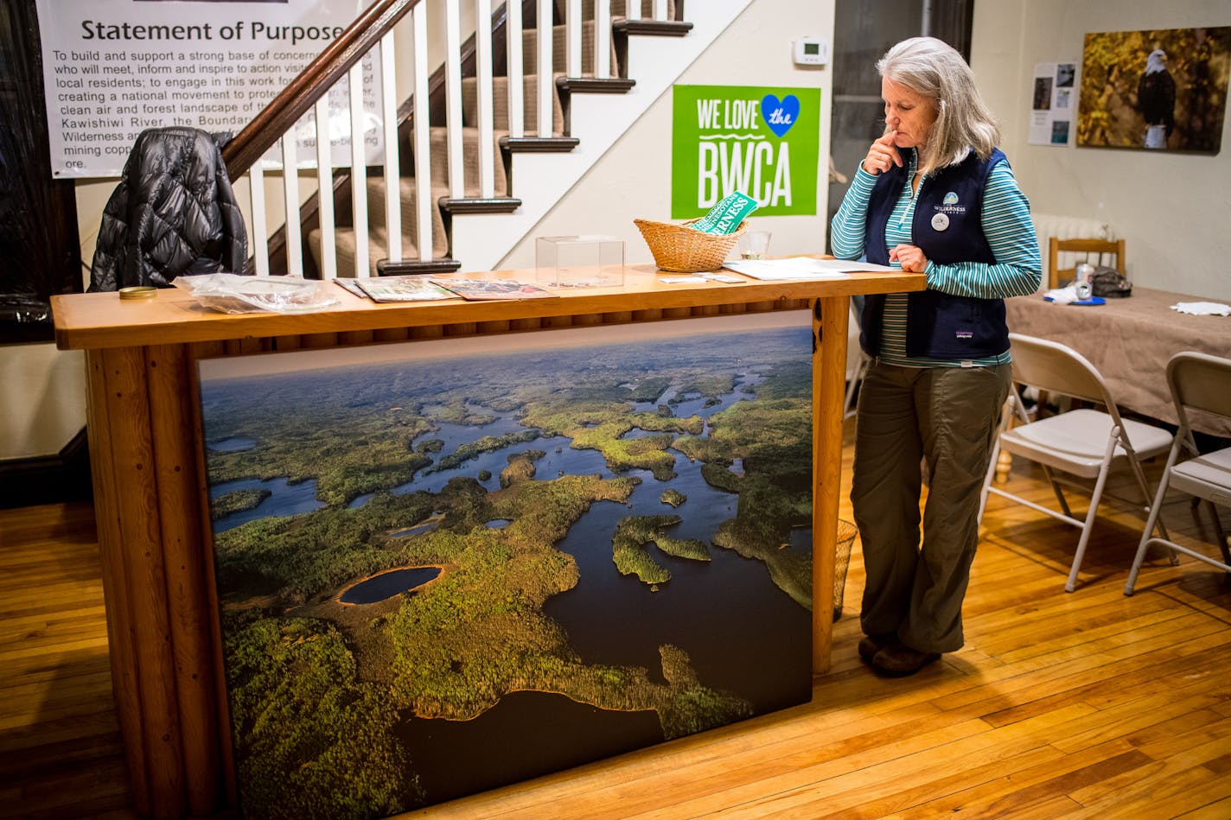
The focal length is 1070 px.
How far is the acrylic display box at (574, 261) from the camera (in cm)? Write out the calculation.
Edge pixels: (535, 261), (625, 261)
Actual size ~ 21.6 cm
Apparent size = 625 - 535 = 90 px
Depth = focal length * actual size / apparent size = 1070 * 21.6 / 90 = 256.8 cm
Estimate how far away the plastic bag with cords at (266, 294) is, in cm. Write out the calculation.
Edge pixels: (179, 287), (336, 295)
Actual size ~ 32.1 cm
Apparent size = sqrt((336 - 179)**2 + (295 - 287)**2) = 157 px
Depth = focal length * actual size / apparent size = 1070 * 32.1 / 157 = 218.8 cm
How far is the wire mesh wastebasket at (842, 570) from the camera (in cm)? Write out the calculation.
Edge pixels: (847, 520), (839, 619)
Actual size ~ 31.8 cm
Apparent size = sqrt((847 - 839)**2 + (619 - 520)**2) = 99 px
Depth = focal length * actual size / apparent size = 1070 * 31.8 / 99 = 343.7 cm
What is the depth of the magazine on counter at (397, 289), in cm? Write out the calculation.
Edge pixels: (337, 280), (458, 296)
Actual size ~ 27.3 cm
Apparent size = sqrt((458 - 337)**2 + (296 - 280)**2) = 122 px
Depth = focal length * actual size / apparent size = 1070 * 27.3 / 122 = 239.4 cm
